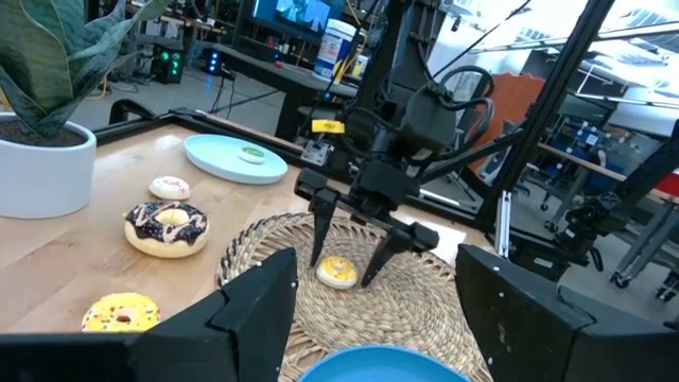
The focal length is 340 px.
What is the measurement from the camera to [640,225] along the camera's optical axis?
134.38 inches

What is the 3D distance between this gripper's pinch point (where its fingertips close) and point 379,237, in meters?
0.456

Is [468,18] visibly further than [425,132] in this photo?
Yes

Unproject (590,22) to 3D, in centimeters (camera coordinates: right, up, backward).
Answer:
(45.7, 31.8, -62.6)

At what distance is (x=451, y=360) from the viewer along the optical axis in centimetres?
34.4

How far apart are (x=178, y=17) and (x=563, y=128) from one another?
4821 mm

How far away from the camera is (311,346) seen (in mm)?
310

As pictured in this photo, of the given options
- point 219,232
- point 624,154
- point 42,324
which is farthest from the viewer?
point 624,154

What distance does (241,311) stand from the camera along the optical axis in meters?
0.065

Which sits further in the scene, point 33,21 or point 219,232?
point 219,232

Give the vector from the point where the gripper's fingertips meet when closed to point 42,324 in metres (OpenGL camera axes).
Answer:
(-0.227, -0.074, -0.137)

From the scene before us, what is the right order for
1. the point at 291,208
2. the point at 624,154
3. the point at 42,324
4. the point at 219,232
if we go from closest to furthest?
the point at 42,324 → the point at 219,232 → the point at 291,208 → the point at 624,154

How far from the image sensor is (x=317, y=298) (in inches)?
14.50

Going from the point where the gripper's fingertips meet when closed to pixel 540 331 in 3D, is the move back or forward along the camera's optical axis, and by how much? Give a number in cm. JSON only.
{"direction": "back", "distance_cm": 4.3}

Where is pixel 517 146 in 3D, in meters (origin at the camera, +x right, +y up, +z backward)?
(0.364, 0.101, -0.711)

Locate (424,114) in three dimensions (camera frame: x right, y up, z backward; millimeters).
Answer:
(88, 87, -367)

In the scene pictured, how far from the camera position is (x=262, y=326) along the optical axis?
2.89 inches

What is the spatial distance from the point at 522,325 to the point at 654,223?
14.265 feet

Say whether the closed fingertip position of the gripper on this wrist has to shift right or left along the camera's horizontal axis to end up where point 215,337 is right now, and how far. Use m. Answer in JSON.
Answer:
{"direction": "left", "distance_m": 0.031}

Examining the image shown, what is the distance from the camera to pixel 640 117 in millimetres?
4172

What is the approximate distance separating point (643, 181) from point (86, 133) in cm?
98.5

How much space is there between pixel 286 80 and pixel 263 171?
68.8 cm

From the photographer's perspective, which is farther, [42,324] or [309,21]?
[309,21]

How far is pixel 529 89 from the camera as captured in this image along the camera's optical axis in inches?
133.85

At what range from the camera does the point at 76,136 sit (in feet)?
1.219

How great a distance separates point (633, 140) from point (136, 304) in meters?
5.205

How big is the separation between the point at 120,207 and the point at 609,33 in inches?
222.75
